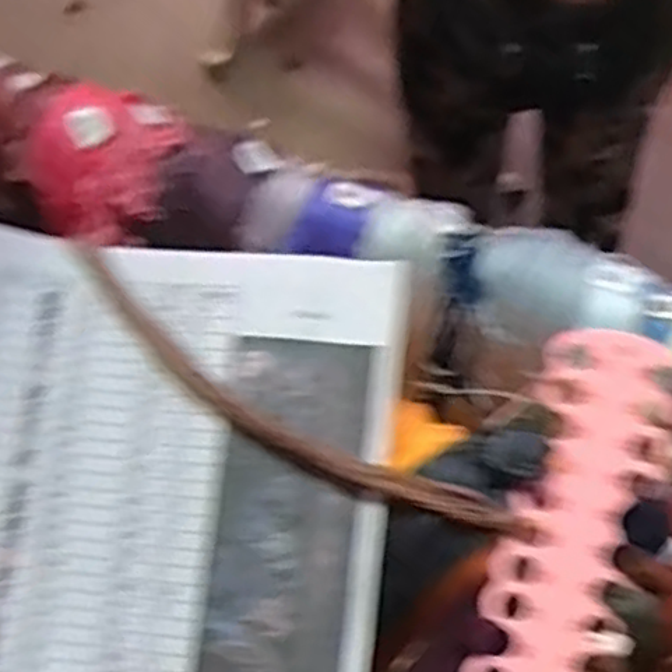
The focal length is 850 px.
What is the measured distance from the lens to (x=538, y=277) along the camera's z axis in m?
0.52

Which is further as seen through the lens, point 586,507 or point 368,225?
point 368,225

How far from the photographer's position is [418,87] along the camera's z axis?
1.22 m

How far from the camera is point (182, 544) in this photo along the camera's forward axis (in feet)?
1.25

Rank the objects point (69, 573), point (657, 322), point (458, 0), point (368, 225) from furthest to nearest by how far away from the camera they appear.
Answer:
point (458, 0) > point (368, 225) > point (657, 322) > point (69, 573)

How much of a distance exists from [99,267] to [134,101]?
23.3 centimetres

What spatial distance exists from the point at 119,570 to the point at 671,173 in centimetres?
167.3

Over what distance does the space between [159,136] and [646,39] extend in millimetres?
855

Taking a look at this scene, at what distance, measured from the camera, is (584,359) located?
0.36m

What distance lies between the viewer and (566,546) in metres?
0.34

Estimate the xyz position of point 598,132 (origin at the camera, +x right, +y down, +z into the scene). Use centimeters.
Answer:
(39.5, -30.0, 129.7)

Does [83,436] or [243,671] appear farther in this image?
[83,436]

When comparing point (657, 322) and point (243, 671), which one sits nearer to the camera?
point (243, 671)

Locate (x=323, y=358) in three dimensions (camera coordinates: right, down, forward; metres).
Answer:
(-0.005, 0.011, 0.396)

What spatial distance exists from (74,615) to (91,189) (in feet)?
0.99

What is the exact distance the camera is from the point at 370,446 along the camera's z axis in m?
0.38

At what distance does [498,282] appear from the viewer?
20.73 inches

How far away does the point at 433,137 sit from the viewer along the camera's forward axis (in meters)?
1.28

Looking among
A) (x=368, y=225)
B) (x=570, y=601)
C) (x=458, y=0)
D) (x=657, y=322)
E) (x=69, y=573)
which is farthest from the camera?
(x=458, y=0)

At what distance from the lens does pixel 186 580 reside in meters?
0.38

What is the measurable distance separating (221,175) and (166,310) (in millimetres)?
174

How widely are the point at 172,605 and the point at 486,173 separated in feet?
3.52

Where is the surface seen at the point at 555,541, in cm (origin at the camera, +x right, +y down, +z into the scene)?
(9.2, 8.6, 34.4)
